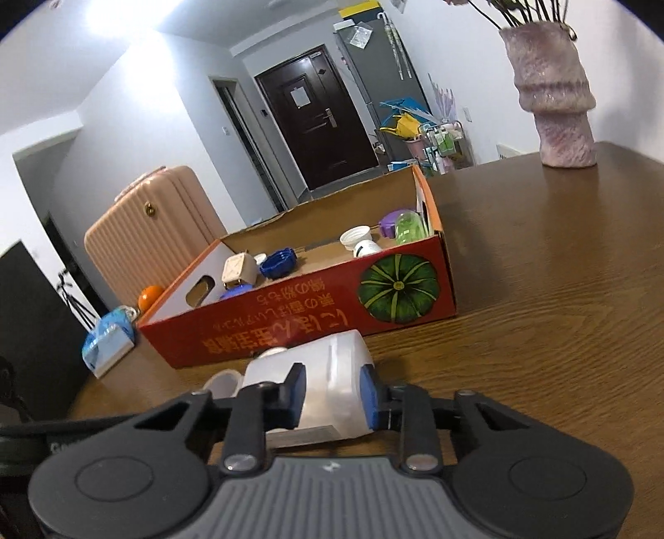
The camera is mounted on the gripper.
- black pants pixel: Not visible
- cardboard box in frame: True
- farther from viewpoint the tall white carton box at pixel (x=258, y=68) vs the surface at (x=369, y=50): Not in view
- distance camera to the tissue pack: 43.5 centimeters
- the surface at (x=491, y=160) vs the surface at (x=414, y=326) nearer: The surface at (x=414, y=326)
- Distance (the surface at (x=173, y=353), the surface at (x=455, y=103)): 200.0 centimeters
- the pink suitcase distance from lens: 52.1 centimeters
